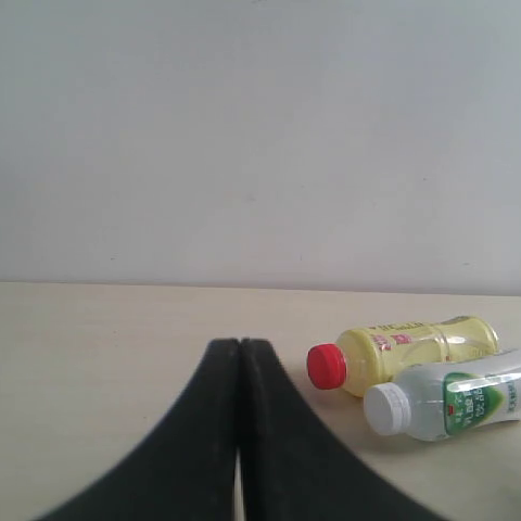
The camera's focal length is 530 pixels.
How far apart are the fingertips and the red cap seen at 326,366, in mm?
389 millimetres
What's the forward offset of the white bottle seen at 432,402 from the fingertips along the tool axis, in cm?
26.1 centimetres
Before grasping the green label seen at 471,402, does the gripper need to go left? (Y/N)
N
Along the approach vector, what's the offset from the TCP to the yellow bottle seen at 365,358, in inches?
12.5 inches
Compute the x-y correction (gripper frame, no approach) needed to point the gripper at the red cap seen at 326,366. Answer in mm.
78 millimetres right, 212 millimetres down
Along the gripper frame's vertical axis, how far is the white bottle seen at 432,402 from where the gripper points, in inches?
8.1 inches down
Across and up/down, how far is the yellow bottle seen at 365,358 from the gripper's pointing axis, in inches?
4.5 inches right, 8.0 inches down
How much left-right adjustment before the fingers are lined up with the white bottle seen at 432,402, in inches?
6.1 inches right
